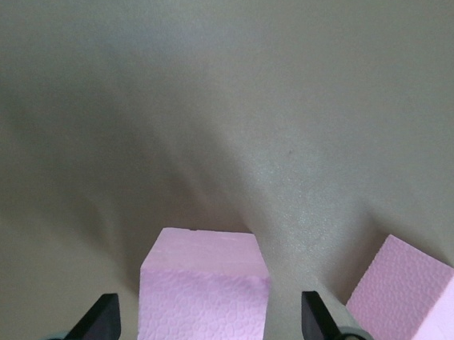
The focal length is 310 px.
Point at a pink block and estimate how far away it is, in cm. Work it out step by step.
Position in the image: (203, 290)
Endpoints: (140, 300), (266, 306)
Apparent size = √((266 − 140)² + (306 − 300)²) = 126 px
Real size ≈ 5.8 cm
Distance from the camera = focal length × real size / apparent size = 310 × 5.8 / 126 = 14.3 cm
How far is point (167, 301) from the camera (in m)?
0.14
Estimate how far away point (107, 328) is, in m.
0.14
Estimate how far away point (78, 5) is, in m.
0.17
